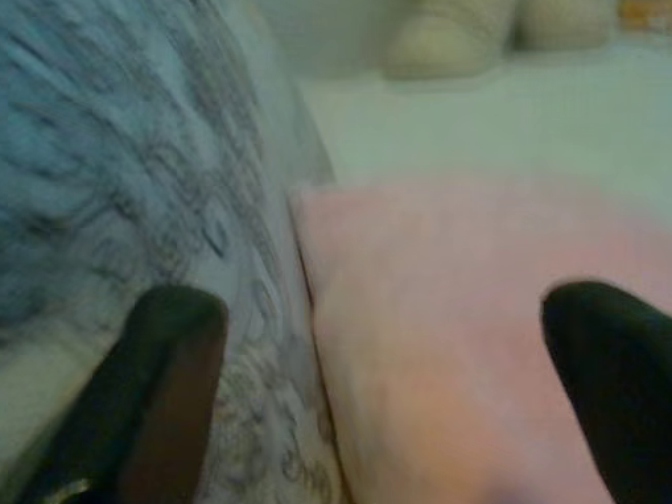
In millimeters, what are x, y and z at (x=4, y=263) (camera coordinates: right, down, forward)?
(-50, 2, 82)

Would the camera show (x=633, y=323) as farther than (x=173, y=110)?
No

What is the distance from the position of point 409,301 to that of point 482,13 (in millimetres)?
850

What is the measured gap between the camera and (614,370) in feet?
0.262

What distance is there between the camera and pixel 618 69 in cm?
85.3

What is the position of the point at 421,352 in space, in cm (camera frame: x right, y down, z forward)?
(3.4, 4.0, 21.2)

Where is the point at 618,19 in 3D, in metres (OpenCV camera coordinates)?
(0.549, -0.453, 1.021)

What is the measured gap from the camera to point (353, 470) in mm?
197

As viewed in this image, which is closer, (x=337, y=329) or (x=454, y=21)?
(x=337, y=329)

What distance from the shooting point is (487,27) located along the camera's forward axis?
36.85 inches

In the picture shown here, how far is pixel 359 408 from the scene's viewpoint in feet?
0.669

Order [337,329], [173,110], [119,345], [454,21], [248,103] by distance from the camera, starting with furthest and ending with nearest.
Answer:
[454,21] → [248,103] → [337,329] → [173,110] → [119,345]

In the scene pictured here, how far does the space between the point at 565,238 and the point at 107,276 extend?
0.238 m

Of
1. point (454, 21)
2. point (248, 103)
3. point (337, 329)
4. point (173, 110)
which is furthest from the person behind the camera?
point (454, 21)

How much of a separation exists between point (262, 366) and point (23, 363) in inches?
3.89

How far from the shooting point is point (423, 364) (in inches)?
8.15

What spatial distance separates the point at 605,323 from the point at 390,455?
119 mm

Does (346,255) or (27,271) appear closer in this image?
(27,271)

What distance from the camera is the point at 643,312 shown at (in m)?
0.080

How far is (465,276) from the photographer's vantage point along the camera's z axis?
25.3cm

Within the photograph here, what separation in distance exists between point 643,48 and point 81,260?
1065 mm

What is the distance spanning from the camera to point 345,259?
28.4cm

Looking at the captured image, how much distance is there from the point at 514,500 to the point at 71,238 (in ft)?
0.458
